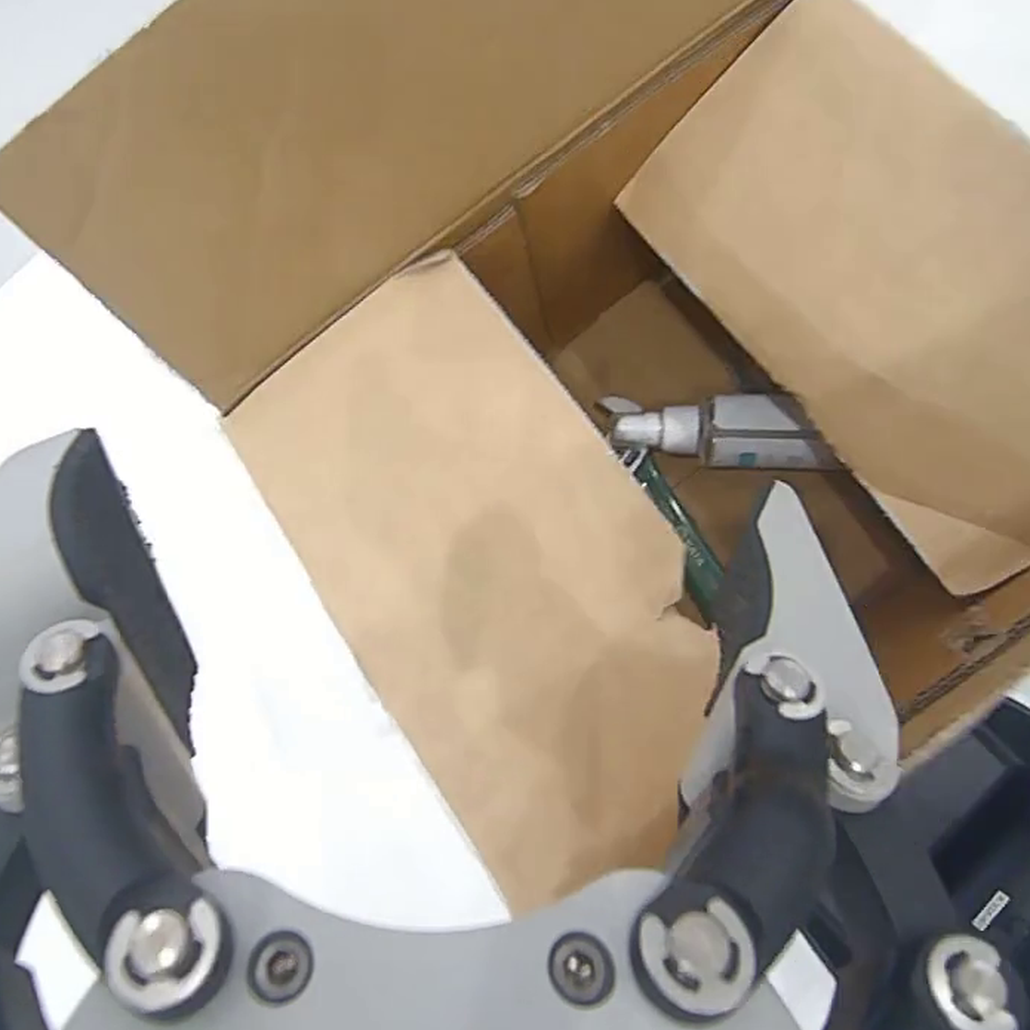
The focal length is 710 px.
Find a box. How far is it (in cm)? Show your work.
Location: (532, 122)
Opposite edges: (305, 565), (940, 73)
Apparent size = sqrt((940 - 305)**2 + (565 - 73)**2) = 803 px
True size ~ 31.4 cm
Distance = focal length * true size / apparent size = 710 * 31.4 / 803 = 27.8 cm
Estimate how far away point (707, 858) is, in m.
0.071
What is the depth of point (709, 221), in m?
0.313
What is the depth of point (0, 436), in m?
0.508
